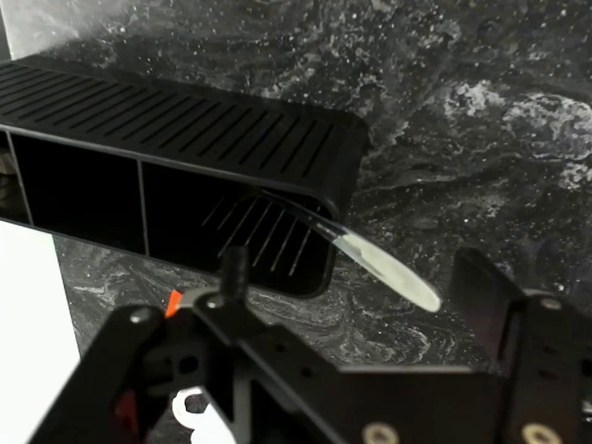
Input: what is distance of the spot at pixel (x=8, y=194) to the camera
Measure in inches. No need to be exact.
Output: Roughly 11 inches from the viewpoint.
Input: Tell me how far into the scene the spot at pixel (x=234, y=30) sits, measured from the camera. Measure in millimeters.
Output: That's 272 millimeters.
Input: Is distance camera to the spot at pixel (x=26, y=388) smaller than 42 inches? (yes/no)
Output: Yes.
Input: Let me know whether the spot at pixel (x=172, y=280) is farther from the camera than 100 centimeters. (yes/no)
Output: No.
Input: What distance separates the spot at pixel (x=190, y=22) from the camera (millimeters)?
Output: About 277 millimeters from the camera.
